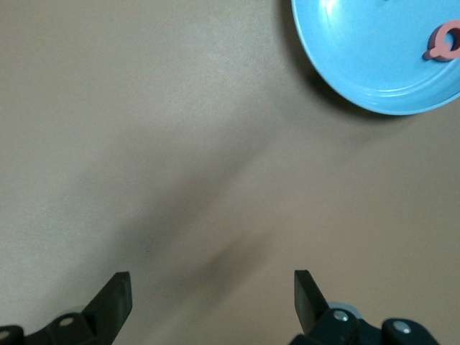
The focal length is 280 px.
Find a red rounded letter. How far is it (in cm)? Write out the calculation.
Position in the image: (443, 42)
Edges: (441, 24), (441, 61)
Size in pixels = 61 - 24 = 37 px
Actual size ≈ 3.0 cm
Distance = focal length · actual size / size in pixels = 280 · 3.0 / 37 = 22.7 cm
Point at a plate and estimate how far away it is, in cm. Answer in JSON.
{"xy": [359, 57], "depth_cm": 24.0}
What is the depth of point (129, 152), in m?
0.240
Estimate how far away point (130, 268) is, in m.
0.260
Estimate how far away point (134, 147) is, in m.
0.239
